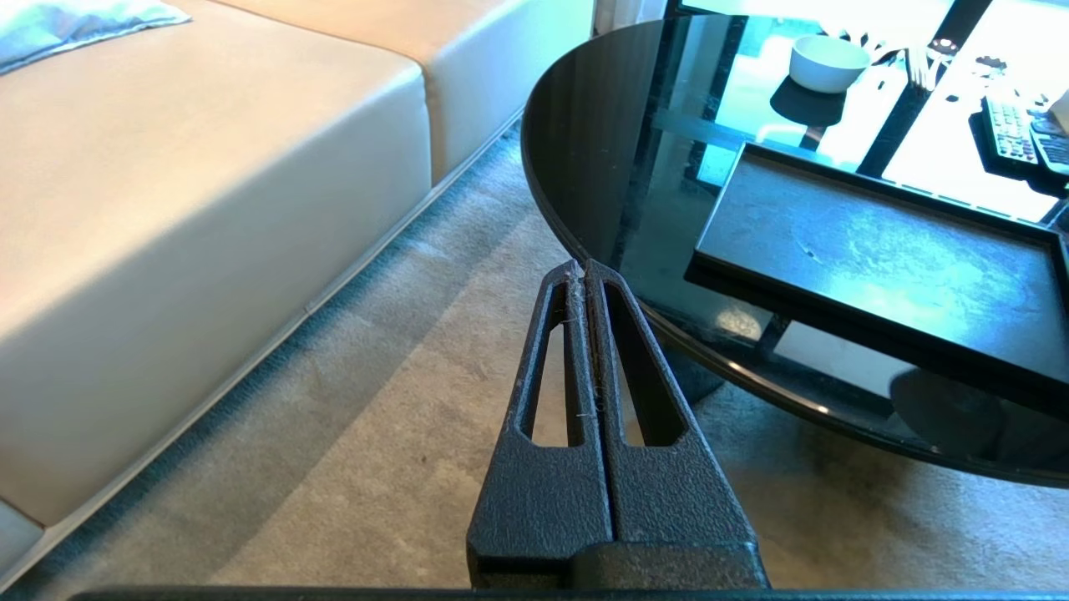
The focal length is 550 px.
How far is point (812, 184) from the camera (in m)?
0.66
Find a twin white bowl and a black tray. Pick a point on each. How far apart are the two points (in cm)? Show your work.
Twin white bowl: at (829, 61), depth ~ 88.2 cm
Black tray: at (925, 278), depth ~ 56.1 cm
Offset across the image ~ 38.1 cm
Depth offset = 88.2 - 56.1 = 32.1 cm
Distance = sqrt(offset across the image**2 + depth offset**2) = sqrt(38.1**2 + 32.1**2) = 49.8 cm
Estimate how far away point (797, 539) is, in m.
0.83
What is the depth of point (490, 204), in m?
1.34
